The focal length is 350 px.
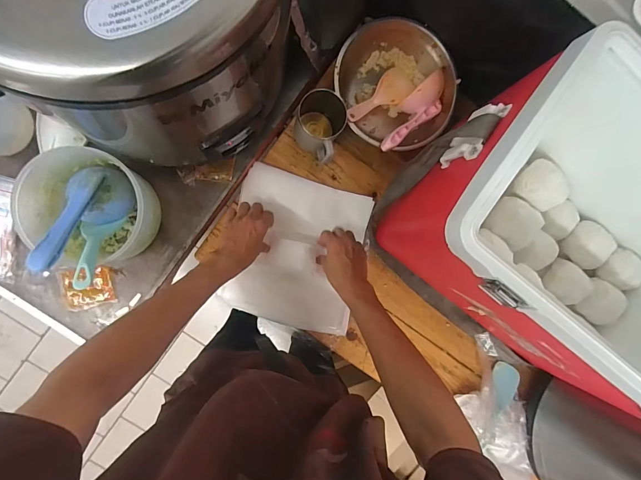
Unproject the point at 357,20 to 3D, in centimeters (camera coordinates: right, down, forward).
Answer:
(6.6, -40.4, 66.9)

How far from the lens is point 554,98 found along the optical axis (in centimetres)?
39.7

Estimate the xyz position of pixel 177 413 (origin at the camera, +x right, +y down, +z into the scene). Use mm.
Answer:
(-154, 188, 369)

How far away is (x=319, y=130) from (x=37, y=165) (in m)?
0.464

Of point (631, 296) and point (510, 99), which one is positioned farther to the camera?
point (631, 296)

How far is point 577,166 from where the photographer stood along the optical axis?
76.0cm

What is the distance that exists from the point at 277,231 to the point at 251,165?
13.4 centimetres

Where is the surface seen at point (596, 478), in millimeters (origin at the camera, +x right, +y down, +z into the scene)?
(472, 410, 606)

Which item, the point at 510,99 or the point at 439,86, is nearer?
the point at 510,99

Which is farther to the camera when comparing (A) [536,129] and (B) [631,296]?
(B) [631,296]

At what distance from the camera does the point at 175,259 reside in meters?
0.611

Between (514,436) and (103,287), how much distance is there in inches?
34.11

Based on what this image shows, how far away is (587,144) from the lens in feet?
2.410

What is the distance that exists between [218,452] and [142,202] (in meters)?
0.352

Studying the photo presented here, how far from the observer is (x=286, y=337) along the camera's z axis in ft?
4.401

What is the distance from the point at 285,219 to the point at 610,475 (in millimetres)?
708

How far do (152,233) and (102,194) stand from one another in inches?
3.62

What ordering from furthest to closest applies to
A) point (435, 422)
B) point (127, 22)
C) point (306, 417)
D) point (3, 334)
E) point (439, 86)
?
point (3, 334)
point (439, 86)
point (306, 417)
point (435, 422)
point (127, 22)

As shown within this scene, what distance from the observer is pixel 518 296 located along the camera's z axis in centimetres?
39.7

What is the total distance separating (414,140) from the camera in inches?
26.64

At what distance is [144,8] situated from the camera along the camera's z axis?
271mm

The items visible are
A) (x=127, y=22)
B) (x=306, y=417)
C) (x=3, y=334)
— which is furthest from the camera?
(x=3, y=334)

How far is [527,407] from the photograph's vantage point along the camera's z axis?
0.756 metres
